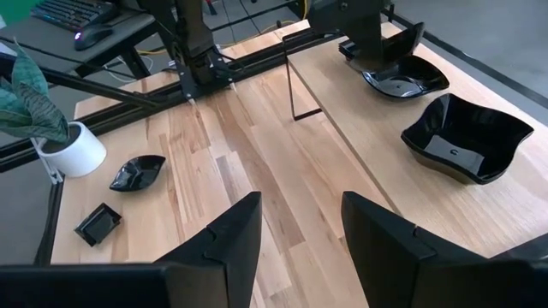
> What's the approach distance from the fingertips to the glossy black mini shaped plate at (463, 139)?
18.7 cm
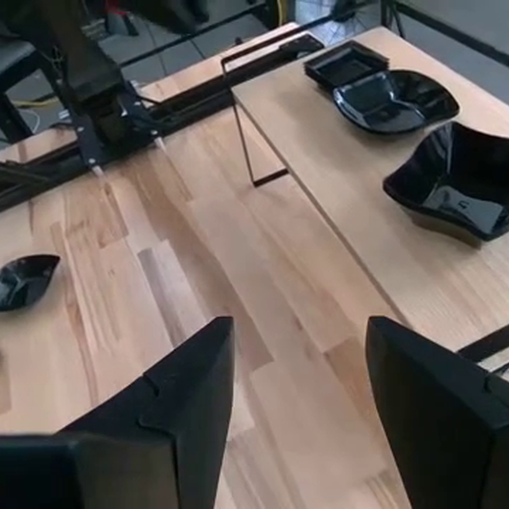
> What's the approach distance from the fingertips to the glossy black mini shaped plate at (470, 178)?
24.5 cm
